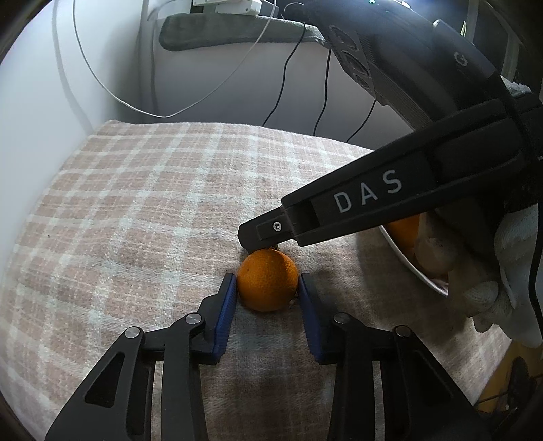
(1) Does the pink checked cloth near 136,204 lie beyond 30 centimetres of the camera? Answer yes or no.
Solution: No
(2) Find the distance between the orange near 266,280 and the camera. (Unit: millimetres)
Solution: 106 millimetres
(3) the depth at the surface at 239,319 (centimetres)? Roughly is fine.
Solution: 11 centimetres
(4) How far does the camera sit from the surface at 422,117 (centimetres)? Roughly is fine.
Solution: 6 centimetres
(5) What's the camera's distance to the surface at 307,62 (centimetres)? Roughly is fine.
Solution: 31 centimetres
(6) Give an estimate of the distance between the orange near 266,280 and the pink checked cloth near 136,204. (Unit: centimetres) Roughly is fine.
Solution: 13 centimetres
